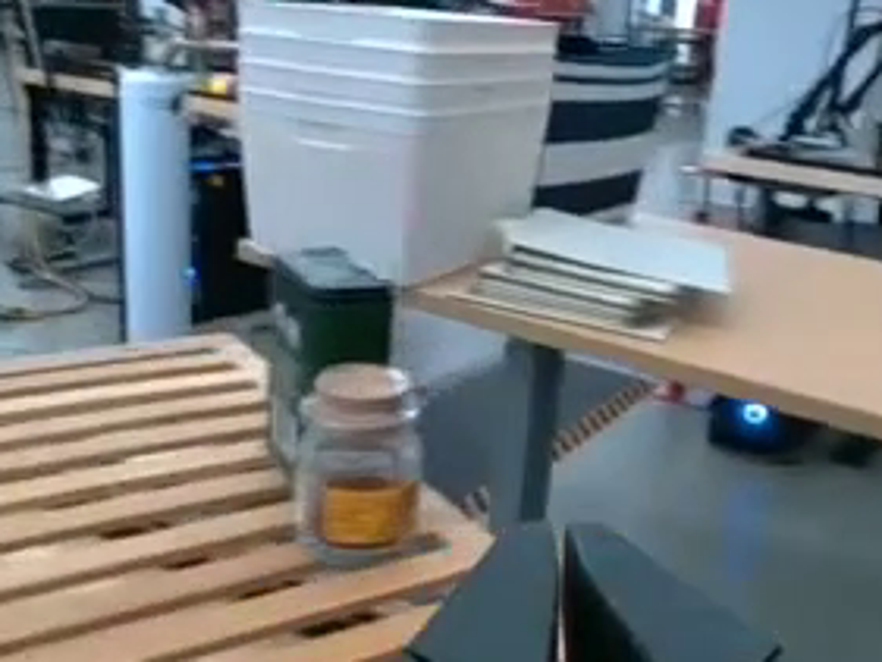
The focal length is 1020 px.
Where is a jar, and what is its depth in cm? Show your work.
Pixel: (362, 406)
Opposite edges: (296, 464), (422, 464)
Apparent span = 422 - 296 = 126 px
Actual span ≈ 4.1 cm
Distance = focal length × actual span / apparent span = 1020 × 4.1 / 126 = 33.2 cm
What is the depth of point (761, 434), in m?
2.960
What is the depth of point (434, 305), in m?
1.285
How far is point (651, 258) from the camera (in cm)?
131.5
